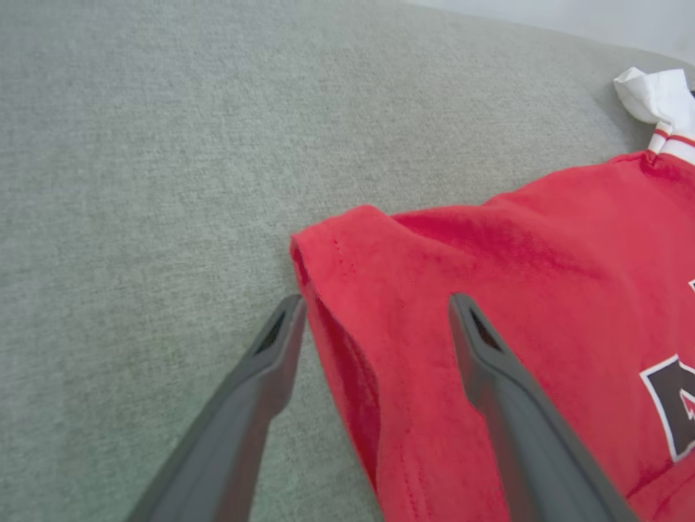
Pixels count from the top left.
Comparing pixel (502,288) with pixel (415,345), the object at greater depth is pixel (502,288).
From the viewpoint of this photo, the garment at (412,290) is 13.4 centimetres away.
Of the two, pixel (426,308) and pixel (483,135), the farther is pixel (483,135).
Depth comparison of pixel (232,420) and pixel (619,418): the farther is pixel (619,418).
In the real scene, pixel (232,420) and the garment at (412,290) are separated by 8.3 centimetres, point to point.
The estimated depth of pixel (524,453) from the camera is 6.1 centimetres.
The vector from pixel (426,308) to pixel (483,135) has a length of 12.0 centimetres.
